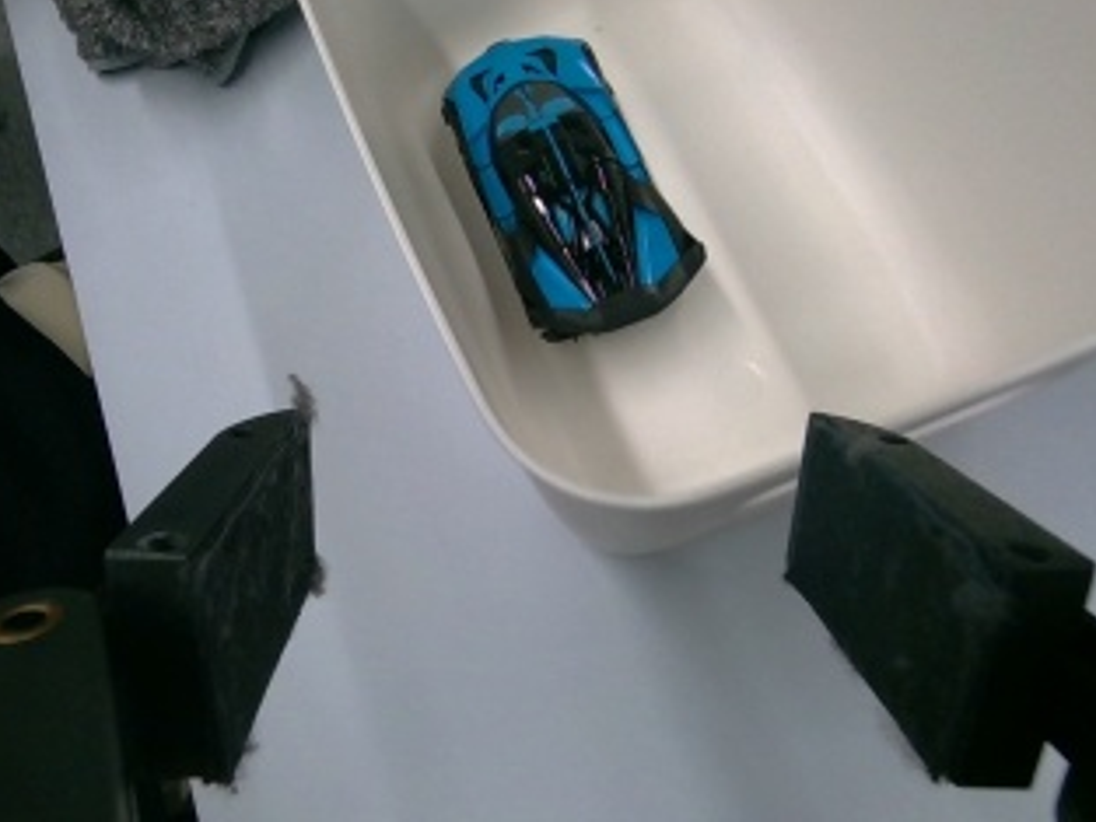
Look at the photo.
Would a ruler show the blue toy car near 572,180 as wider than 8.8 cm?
nope

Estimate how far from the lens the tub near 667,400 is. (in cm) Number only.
29.9

